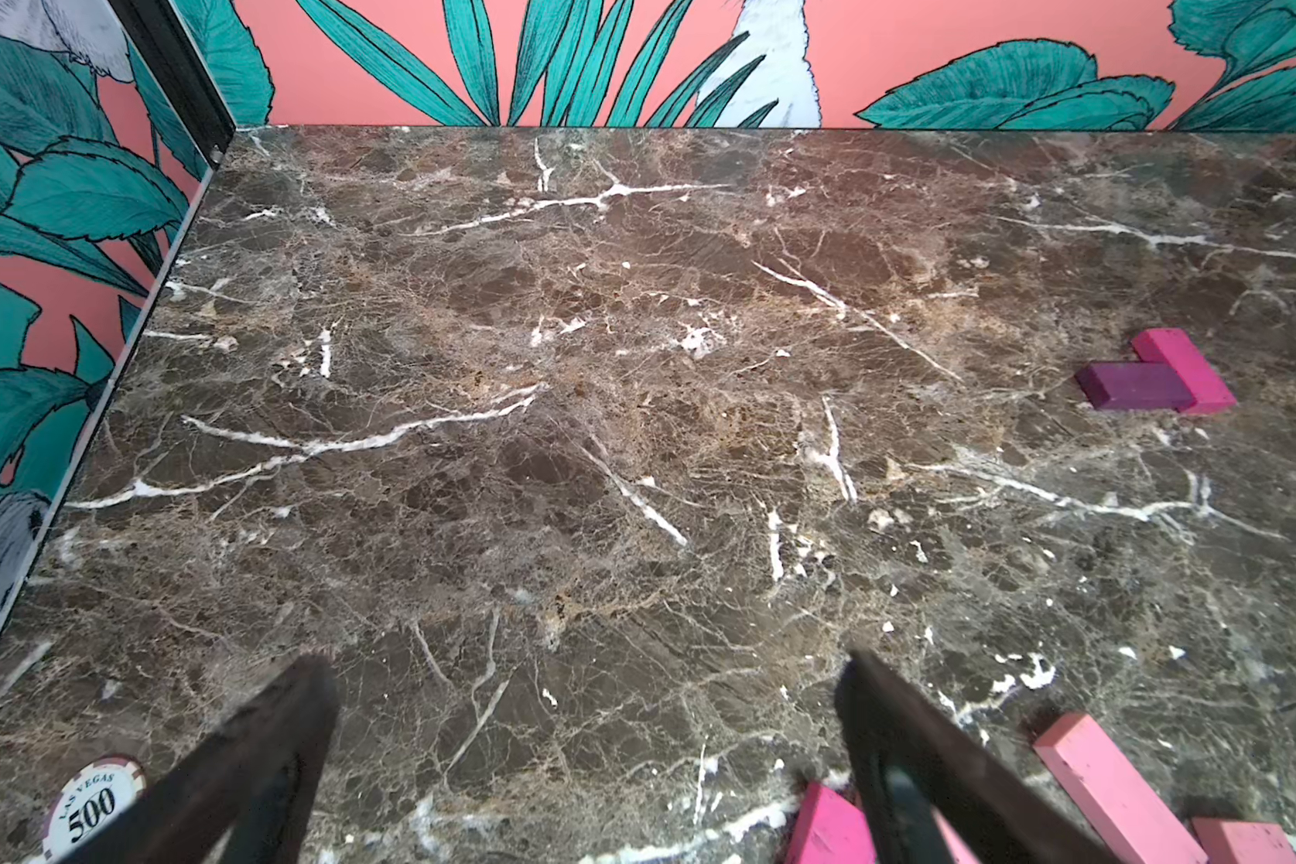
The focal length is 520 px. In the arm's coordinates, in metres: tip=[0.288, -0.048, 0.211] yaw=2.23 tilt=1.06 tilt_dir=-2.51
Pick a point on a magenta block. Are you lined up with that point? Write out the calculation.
Magenta block: pixel (831, 833)
Going straight down, the gripper lands at: (564, 730)
Offset right in the picture ≈ 0.119 m
Offset up in the picture ≈ -0.037 m
Picture right, in the arm's axes = (cos(yaw), sin(yaw)) = (cos(2.23), sin(2.23)) = (-0.612, 0.790)
Picture up, in the arm's axes = (-sin(yaw), cos(yaw)) = (-0.790, -0.612)
Move = offset right * picture right + offset up * picture up = 0.119 * (-0.612, 0.790) + (-0.037) * (-0.790, -0.612) = (-0.044, 0.117) m
New position = tip + move = (0.288, -0.048) + (-0.044, 0.117) = (0.244, 0.069) m
Distance to move = sqrt((-0.044)^2 + 0.117^2) = 0.125 m
Lined up (within 0.02 m)? 0.125 >= 0.02, so no
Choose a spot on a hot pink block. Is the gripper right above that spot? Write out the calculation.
Hot pink block: pixel (1135, 823)
Going straight down, the gripper lands at: (564, 730)
Offset right in the picture ≈ 0.263 m
Offset up in the picture ≈ -0.034 m
Picture right, in the arm's axes = (cos(yaw), sin(yaw)) = (cos(2.23), sin(2.23)) = (-0.612, 0.790)
Picture up, in the arm's axes = (-sin(yaw), cos(yaw)) = (-0.790, -0.612)
Move = offset right * picture right + offset up * picture up = 0.263 * (-0.612, 0.790) + (-0.034) * (-0.790, -0.612) = (-0.134, 0.229) m
New position = tip + move = (0.288, -0.048) + (-0.134, 0.229) = (0.154, 0.181) m
Distance to move = sqrt((-0.134)^2 + 0.229^2) = 0.265 m
Lined up (within 0.02 m)? 0.265 >= 0.02, so no
